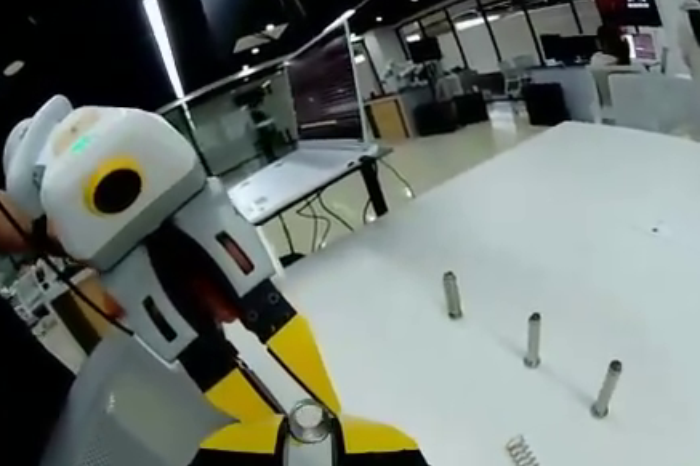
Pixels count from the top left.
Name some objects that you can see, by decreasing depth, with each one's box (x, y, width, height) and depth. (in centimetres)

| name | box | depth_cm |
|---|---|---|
| wooden cabinet | [365, 94, 48, 50] | 472.2 |
| white desk | [227, 144, 164, 82] | 62.0 |
| silver metal pin | [442, 271, 21, 48] | 32.7 |
| silver metal pin | [524, 312, 17, 56] | 24.5 |

